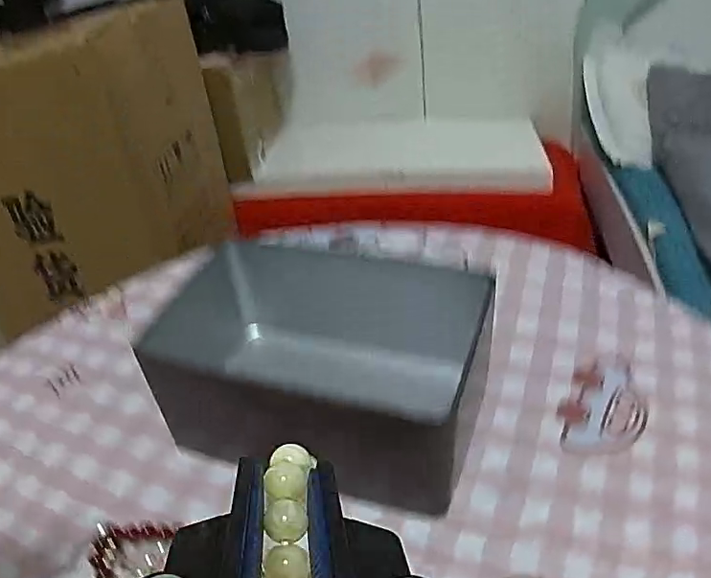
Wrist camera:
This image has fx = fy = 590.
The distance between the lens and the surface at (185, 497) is 256 millimeters.
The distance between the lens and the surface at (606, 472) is 248 millimeters.
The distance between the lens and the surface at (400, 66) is 1360 millimeters.
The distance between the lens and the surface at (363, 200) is 1194 millimeters.
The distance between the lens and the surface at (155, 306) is 376 millimeters.
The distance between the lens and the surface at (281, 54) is 1363 millimeters.
